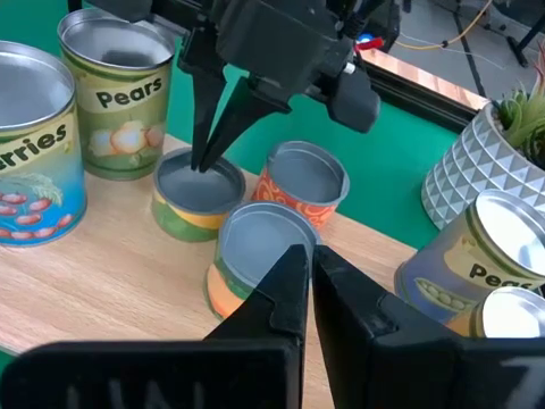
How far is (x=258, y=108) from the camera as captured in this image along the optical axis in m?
0.23

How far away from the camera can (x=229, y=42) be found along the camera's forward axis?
0.535 ft

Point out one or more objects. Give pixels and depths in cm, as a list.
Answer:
- short yellow-green can (193, 205): 25.5 cm

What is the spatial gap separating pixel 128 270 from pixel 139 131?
93 millimetres

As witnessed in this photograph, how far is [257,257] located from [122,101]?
0.411 ft

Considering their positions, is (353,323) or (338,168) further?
(338,168)

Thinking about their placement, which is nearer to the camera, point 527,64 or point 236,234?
point 236,234

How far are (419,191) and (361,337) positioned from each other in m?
0.43

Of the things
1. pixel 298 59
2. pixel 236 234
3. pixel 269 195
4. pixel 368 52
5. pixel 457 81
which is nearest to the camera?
pixel 298 59

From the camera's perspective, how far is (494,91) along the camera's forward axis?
2943 mm

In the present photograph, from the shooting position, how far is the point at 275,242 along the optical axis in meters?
0.23

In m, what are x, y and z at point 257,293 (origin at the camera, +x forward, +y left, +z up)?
(0.075, 0.003, -0.018)

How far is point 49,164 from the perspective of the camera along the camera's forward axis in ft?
0.63

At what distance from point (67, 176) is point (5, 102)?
0.160 ft

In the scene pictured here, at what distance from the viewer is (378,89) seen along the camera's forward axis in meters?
0.57

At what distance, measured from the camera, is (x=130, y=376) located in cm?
3.6

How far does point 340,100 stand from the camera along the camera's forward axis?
23.0cm

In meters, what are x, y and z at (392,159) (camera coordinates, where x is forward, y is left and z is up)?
(0.486, -0.159, 0.060)
